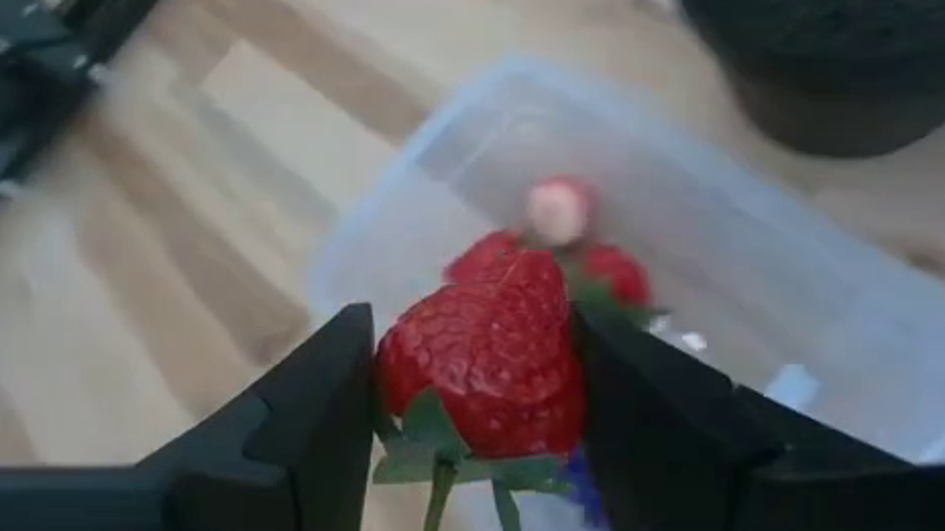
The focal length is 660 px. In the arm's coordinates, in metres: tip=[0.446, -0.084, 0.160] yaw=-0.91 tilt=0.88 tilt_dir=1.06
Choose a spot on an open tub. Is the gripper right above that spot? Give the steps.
Open tub: at (752, 296)
Where the gripper would land: (471, 325)
Gap right in the picture ≈ 0.052 m
Gap up in the picture ≈ 0.048 m
Picture right, in the arm's axes = (cos(yaw), sin(yaw)) = (cos(-0.91), sin(-0.91)) = (0.614, -0.790)
Picture up, in the arm's axes = (-sin(yaw), cos(yaw)) = (0.790, 0.614)
Move = gap right × picture right + gap up × picture up = 0.052 × (0.614, -0.790) + 0.048 × (0.790, 0.614) = (0.070, -0.012) m
Target = tip + move = (0.446, -0.084) + (0.070, -0.012) = (0.516, -0.096) m
Length of the move = √(0.070² + (-0.012)²) = 0.071 m
Lined up (within 0.02 m)? 0.071 ≥ 0.02, so no
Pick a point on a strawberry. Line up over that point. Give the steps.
Strawberry: at (481, 350)
Where the gripper would land: (471, 325)
Gap right in the picture ≈ 0.007 m
Gap up in the picture ≈ -0.008 m
Picture right, in the arm's axes = (cos(yaw), sin(yaw)) = (cos(-0.91), sin(-0.91)) = (0.614, -0.790)
Picture up, in the arm's axes = (-sin(yaw), cos(yaw)) = (0.790, 0.614)
Move = gap right × picture right + gap up × picture up = 0.007 × (0.614, -0.790) + (-0.008) × (0.790, 0.614) = (-0.002, -0.010) m
Target = tip + move = (0.446, -0.084) + (-0.002, -0.010) = (0.444, -0.094) m
Length of the move = √((-0.002)² + (-0.010)²) = 0.010 m
Lined up to begin with (within 0.02 m)? 0.010 < 0.02, so yes
